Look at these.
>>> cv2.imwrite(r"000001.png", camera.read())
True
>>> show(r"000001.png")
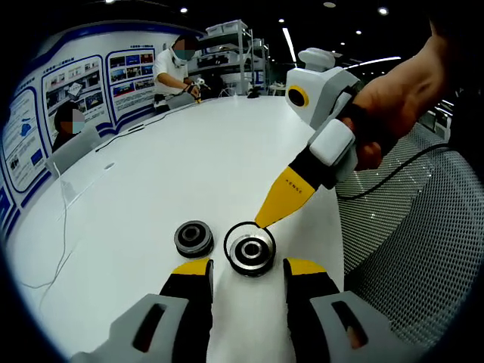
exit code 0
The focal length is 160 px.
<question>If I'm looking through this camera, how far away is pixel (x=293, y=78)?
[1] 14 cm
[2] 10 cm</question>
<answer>[1]</answer>
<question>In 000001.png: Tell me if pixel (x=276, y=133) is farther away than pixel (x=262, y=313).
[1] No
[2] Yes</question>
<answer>[2]</answer>
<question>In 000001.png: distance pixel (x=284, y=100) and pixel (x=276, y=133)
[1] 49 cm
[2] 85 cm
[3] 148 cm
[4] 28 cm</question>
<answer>[2]</answer>
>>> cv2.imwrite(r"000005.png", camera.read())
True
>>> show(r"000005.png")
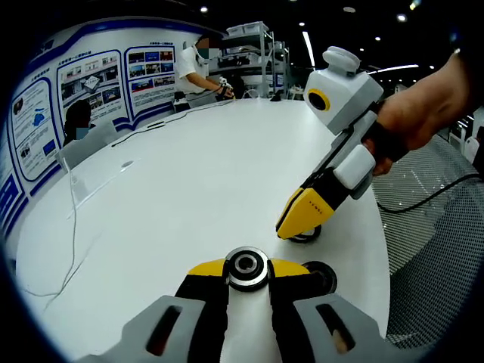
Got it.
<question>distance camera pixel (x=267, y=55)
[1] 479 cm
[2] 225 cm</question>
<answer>[2]</answer>
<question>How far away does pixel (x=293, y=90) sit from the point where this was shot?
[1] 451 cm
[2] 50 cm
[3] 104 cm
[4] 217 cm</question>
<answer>[1]</answer>
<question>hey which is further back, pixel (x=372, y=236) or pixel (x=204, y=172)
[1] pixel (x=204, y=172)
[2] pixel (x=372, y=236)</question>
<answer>[1]</answer>
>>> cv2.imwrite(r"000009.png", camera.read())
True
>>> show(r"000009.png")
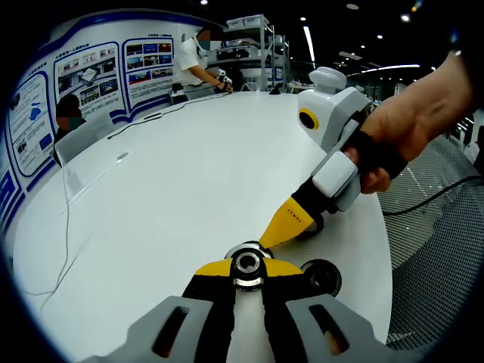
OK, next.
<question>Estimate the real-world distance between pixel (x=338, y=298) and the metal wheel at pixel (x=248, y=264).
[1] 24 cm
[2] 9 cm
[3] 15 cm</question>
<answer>[2]</answer>
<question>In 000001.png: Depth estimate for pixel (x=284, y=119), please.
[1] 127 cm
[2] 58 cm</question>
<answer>[2]</answer>
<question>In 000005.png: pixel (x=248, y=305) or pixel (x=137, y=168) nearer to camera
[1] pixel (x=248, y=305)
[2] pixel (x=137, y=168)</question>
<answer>[1]</answer>
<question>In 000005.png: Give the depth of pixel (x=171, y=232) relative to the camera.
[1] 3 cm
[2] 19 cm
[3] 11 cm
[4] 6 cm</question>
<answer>[2]</answer>
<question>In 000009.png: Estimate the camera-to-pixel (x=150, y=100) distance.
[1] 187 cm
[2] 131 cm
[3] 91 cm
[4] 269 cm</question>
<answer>[1]</answer>
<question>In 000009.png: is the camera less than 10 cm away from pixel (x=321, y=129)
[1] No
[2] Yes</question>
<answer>[1]</answer>
